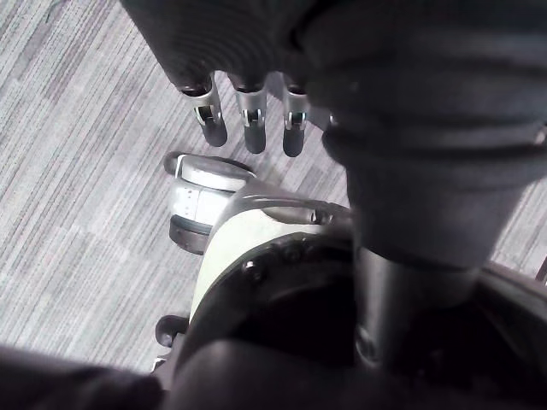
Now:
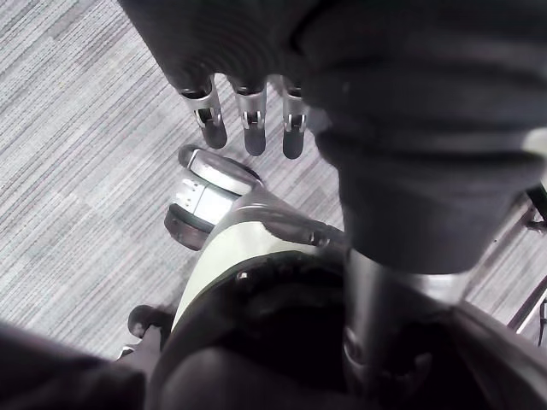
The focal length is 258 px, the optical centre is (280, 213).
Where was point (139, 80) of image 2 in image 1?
[108, 100]
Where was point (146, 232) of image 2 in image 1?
[152, 247]
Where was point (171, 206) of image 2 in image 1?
[172, 217]
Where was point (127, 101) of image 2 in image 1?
[102, 123]
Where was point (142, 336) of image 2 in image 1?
[171, 345]
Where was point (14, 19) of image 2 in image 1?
out of view
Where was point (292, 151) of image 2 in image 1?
on the gripper
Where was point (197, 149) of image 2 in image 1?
[181, 154]
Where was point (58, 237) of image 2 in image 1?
[71, 268]
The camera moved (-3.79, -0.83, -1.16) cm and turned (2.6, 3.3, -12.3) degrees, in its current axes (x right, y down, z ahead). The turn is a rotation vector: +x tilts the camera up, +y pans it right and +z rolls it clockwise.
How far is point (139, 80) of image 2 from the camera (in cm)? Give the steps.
In image 1: (108, 100)
Lens distortion: small
With the camera's turn undone = (108, 100) rotated by (-2.6, -3.3, 12.3) degrees = (118, 74)
Disparity in x = 118 - 139 = -21 px
Pixels from centre = 118 - 280 = -162 px
Depth = (focal length × move right - pixels from centre × move ahead) / disparity = (258 × (-3.79) - (-162) × (-1.16)) / (-21) = (-977.82 - 187.92) / (-21) = -1165.74 / (-21) = 55.5 cm
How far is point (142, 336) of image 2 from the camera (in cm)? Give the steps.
In image 1: (171, 345)
Lens distortion: small
With the camera's turn undone = (171, 345) rotated by (-2.6, -3.3, 12.3) degrees = (122, 335)
Disparity in x = 122 - 142 = -20 px
Pixels from centre = 122 - 280 = -158 px
Depth = (focal length × move right - pixels from centre × move ahead) / disparity = (258 × (-3.79) - (-158) × (-1.16)) / (-20) = (-977.82 - 183.28) / (-20) = -1161.1 / (-20) = 58.1 cm
